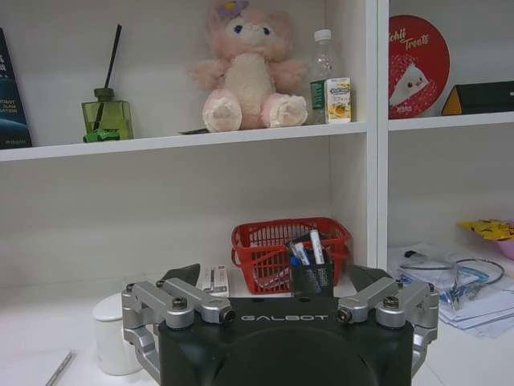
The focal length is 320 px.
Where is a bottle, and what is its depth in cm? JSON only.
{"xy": [108, 118], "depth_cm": 69.7}
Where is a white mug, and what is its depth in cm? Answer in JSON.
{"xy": [115, 353], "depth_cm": 45.9}
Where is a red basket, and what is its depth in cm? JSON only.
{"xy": [268, 261], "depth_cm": 64.2}
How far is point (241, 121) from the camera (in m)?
0.57
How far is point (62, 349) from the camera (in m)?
0.52
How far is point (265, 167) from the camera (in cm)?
77.9
